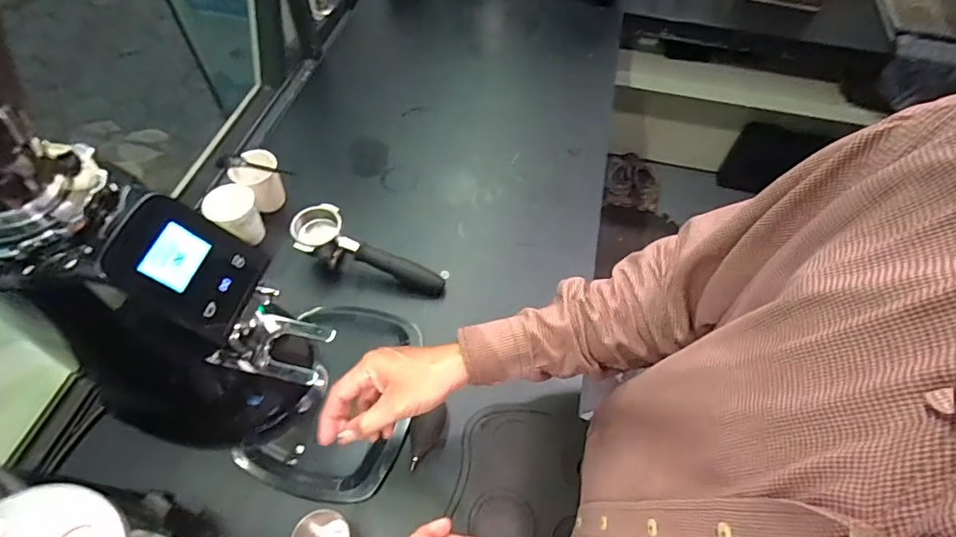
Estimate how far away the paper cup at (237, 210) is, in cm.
72.8
